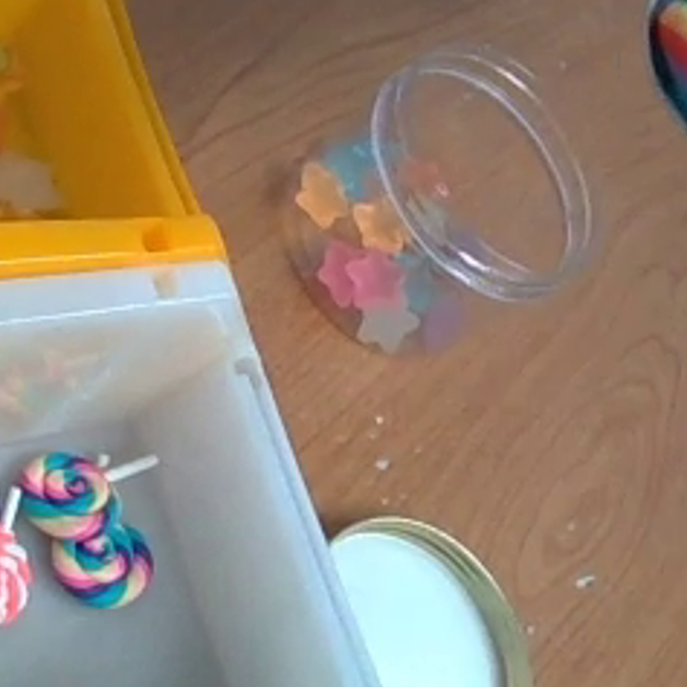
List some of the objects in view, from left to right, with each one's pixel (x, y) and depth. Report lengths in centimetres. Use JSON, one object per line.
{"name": "colorful swirl lollipop", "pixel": [68, 497], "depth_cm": 28.1}
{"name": "colorful swirl lollipop", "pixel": [114, 566], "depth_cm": 28.4}
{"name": "star-shaped candy", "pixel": [320, 192], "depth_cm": 37.0}
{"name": "star-shaped candy", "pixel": [386, 329], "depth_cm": 37.0}
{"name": "clear plastic jar", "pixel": [459, 195], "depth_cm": 42.8}

